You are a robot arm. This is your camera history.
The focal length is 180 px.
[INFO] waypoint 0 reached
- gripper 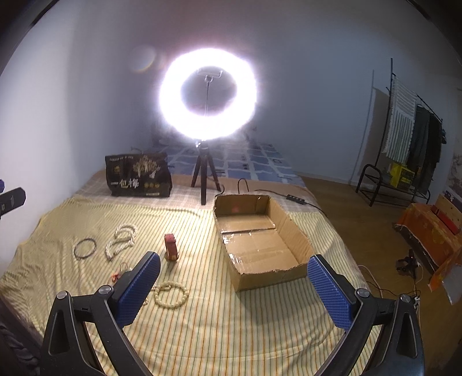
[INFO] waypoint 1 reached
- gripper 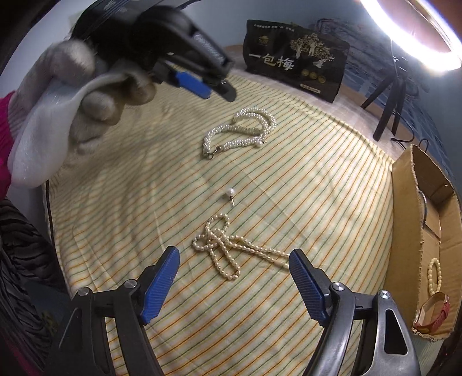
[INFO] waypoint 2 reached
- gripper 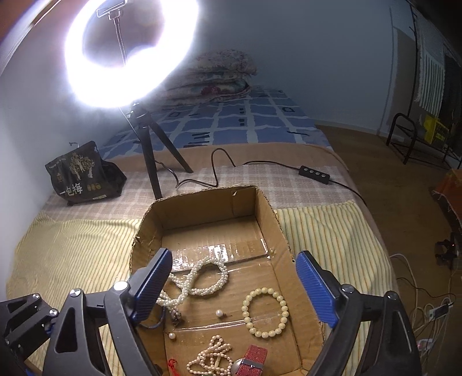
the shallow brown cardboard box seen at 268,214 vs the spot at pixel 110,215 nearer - the shallow brown cardboard box seen at 268,214
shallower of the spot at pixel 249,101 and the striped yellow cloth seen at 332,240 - the striped yellow cloth seen at 332,240
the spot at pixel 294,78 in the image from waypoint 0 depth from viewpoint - 55.6 inches
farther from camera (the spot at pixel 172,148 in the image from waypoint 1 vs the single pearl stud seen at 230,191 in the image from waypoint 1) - the spot at pixel 172,148 in the image from waypoint 1
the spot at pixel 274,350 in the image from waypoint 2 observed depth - 5.7 inches
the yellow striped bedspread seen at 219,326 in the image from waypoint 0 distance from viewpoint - 9.4 inches
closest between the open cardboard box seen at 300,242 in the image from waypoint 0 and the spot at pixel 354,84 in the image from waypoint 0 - the open cardboard box seen at 300,242 in the image from waypoint 0
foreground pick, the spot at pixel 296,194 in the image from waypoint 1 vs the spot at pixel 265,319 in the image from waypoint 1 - the spot at pixel 265,319 in the image from waypoint 1
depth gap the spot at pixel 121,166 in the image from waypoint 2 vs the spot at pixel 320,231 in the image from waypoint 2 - 8.4 inches
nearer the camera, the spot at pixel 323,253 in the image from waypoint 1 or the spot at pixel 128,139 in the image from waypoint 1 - the spot at pixel 323,253 in the image from waypoint 1
